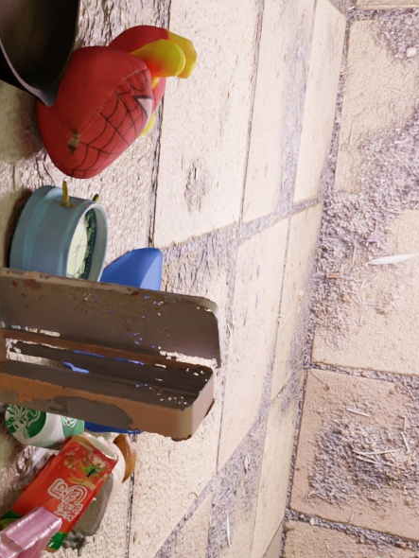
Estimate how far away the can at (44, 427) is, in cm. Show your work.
Edges: (4, 413), (84, 430)
Physical span ≈ 8.2 cm
Span in pixels = sqrt((84 - 4)^2 + (430 - 413)^2) = 82 px
Focal length ≈ 870 px
Depth = focal length * physical span / span in pixels = 870 * 8.2 / 82 = 87.0 cm
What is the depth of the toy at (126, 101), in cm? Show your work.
Edges: (167, 29), (59, 169)
Physical span ≈ 16.9 cm
Span in pixels = sqrt((167 - 59)^2 + (169 - 29)^2) = 177 px
Depth = focal length * physical span / span in pixels = 870 * 16.9 / 177 = 83.1 cm
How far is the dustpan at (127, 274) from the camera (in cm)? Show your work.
Edges: (134, 248), (114, 432)
Physical span ≈ 21.4 cm
Span in pixels = sqrt((134 - 114)^2 + (432 - 248)^2) = 185 px
Depth = focal length * physical span / span in pixels = 870 * 21.4 / 185 = 100.6 cm
